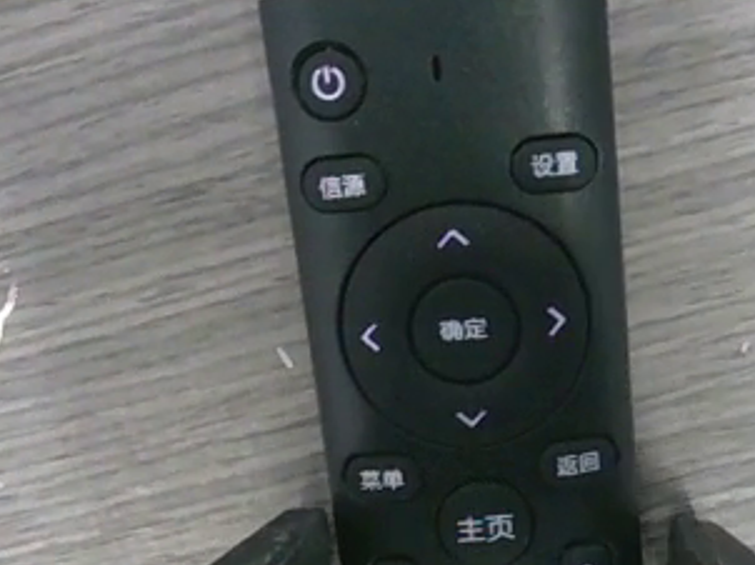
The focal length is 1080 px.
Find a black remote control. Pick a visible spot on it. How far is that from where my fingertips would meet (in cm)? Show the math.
Where the fingertips would meet: at (491, 543), depth ≈ 14.9 cm
Black remote control: at (446, 71), depth ≈ 12.0 cm
Ahead = object depth - fingertip depth = 12.0 - 14.9 = -2.9 cm
Right of the fingertips ≈ -0.4 cm
Down from the fingertips ≈ -5.6 cm
Total distance = √(ahead² + right² + down²) = √((-2.9)² + (-0.4)² + (-5.6)²) = 6.3 cm
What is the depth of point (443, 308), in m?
0.126
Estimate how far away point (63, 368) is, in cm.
14.4
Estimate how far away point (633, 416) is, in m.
0.146
